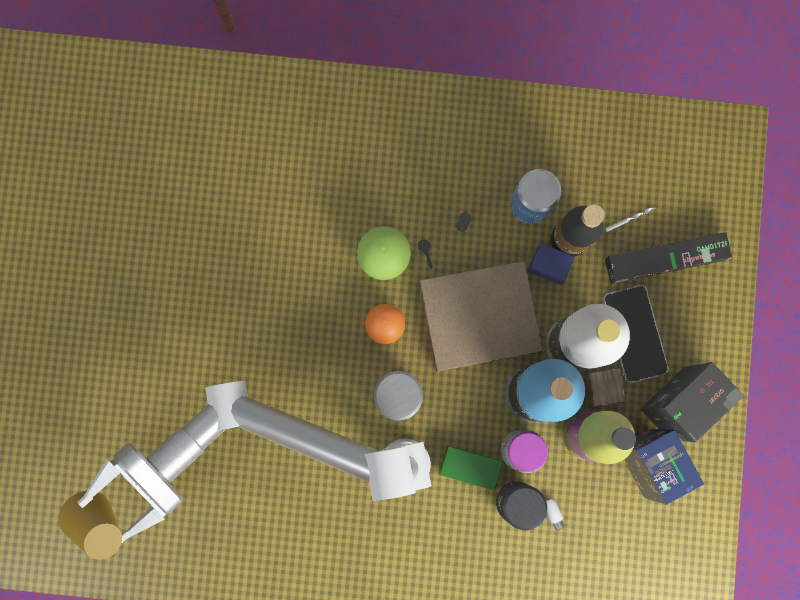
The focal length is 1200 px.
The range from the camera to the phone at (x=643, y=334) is six feet.
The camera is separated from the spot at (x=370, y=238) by six feet.
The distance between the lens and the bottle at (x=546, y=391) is five feet.
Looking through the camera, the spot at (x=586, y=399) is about six feet away.
